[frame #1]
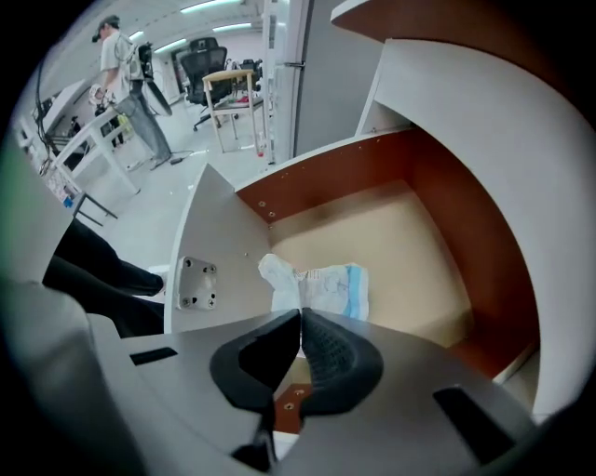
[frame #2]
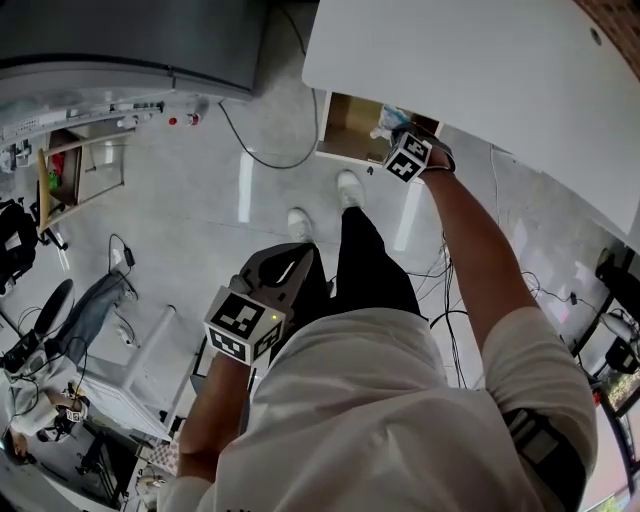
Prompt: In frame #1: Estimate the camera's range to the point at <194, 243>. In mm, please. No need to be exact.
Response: 133 mm

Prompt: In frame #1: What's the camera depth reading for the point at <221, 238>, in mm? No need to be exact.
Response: 171 mm

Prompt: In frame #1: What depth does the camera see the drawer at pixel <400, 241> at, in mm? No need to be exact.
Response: 209 mm

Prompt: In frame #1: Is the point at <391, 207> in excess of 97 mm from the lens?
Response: yes

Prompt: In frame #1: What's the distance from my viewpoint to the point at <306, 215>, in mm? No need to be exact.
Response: 285 mm

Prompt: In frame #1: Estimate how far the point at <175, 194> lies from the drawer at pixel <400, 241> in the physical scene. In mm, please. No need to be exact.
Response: 1439 mm

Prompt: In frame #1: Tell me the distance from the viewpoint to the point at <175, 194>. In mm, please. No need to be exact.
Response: 923 mm

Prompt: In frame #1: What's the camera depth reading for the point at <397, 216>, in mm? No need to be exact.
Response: 226 mm

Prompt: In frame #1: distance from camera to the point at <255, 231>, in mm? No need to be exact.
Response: 252 mm

